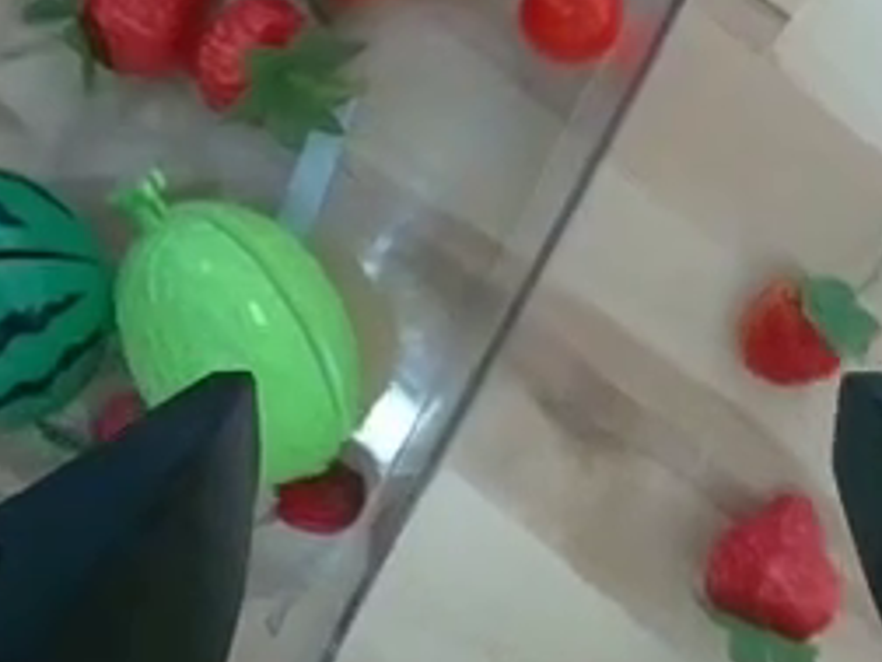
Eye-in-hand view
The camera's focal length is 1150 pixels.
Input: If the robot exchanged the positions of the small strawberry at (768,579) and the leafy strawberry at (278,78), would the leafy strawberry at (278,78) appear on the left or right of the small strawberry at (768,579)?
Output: right
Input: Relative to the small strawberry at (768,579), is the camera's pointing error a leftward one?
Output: yes
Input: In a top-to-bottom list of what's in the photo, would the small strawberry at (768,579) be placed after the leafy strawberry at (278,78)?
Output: yes
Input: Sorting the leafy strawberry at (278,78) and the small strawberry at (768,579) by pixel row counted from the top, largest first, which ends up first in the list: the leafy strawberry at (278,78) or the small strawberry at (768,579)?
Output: the small strawberry
